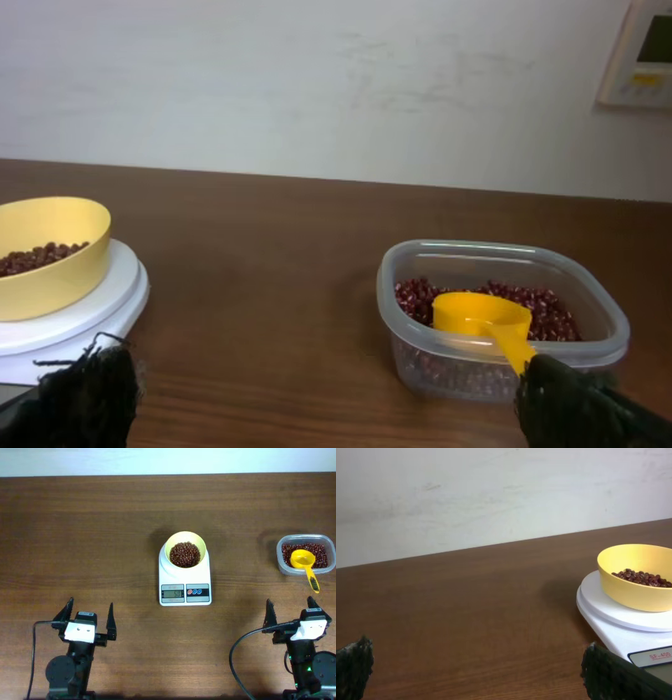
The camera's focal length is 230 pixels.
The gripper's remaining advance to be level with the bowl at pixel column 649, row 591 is one hundred fifty-three millimetres.
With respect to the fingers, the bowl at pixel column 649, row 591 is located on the right.
